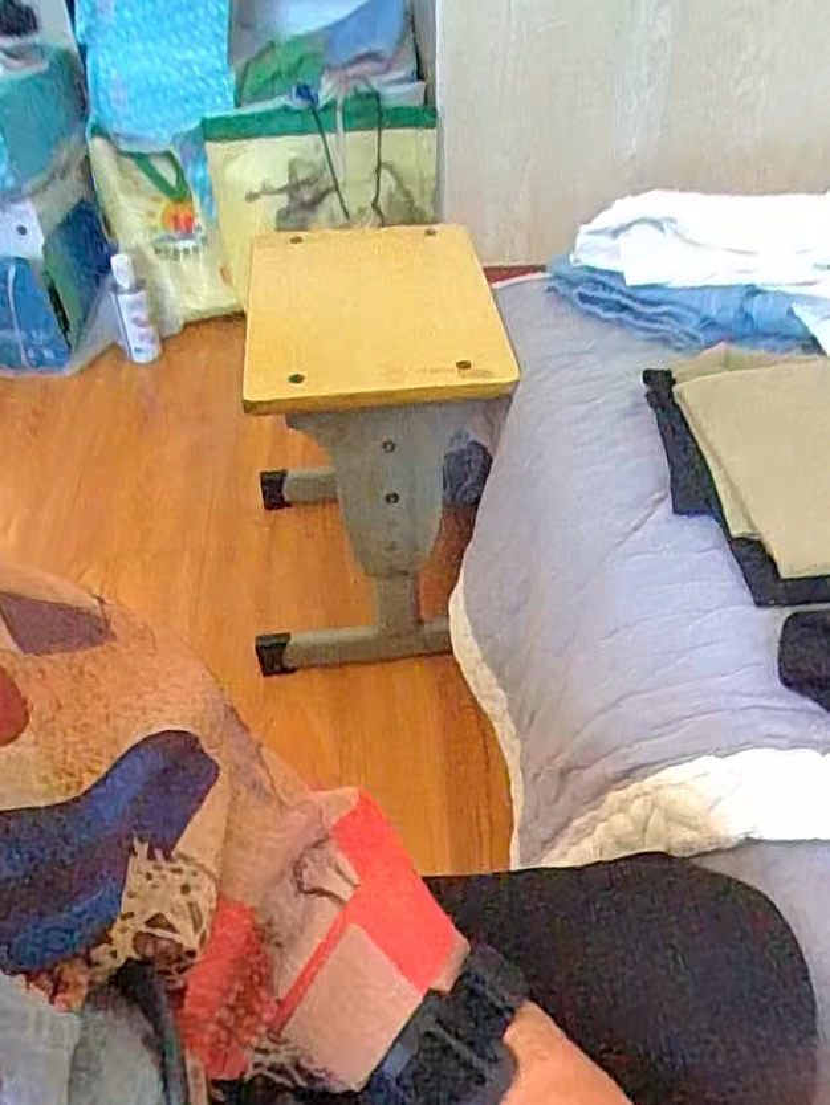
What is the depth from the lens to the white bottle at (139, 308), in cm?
146.1
